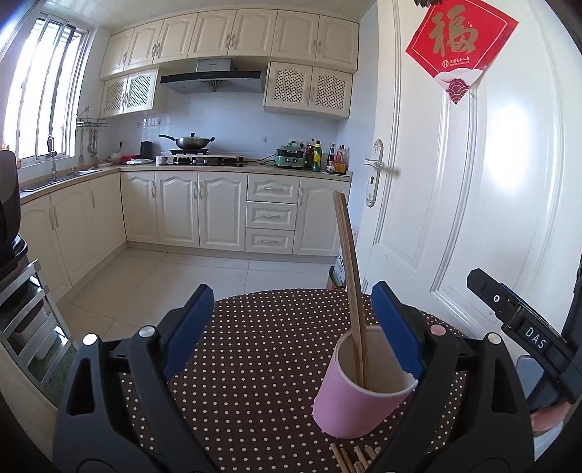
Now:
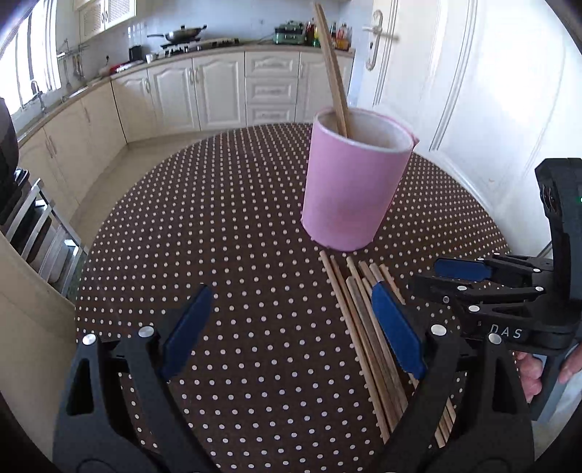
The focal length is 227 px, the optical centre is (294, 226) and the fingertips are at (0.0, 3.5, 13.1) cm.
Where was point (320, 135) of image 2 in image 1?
[341, 380]
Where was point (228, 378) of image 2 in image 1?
out of view
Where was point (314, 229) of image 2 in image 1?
[325, 424]
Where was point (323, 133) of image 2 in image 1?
[344, 380]
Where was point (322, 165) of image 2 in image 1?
[340, 398]
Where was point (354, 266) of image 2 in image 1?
[360, 452]
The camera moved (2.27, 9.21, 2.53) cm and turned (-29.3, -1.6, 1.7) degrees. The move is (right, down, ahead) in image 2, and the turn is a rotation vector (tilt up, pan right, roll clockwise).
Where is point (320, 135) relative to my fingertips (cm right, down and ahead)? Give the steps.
Match in image 1: (341, 380)
Lens distortion: too large to triangulate
Depth by eye: about 14.3 cm
Right of the camera: about 1.8 cm
Down from the camera: about -6.1 cm
Offset = (right, down, depth) - fingertips = (1.8, -6.1, 14.3) - (0.0, 3.5, 13.1) = (1.8, -9.6, 1.2) cm
Is that point where the fingertips would close? no
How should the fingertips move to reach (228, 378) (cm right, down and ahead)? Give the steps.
Match in image 1: out of view, so can't triangulate
Depth by eye: about 12.5 cm
Right of the camera: about -4.5 cm
Down from the camera: about 10.5 cm
Offset = (right, down, depth) - fingertips = (-4.5, 10.5, 12.5) - (0.0, 3.5, 13.1) = (-4.5, 7.0, -0.6) cm
Is that point where the fingertips would close? no
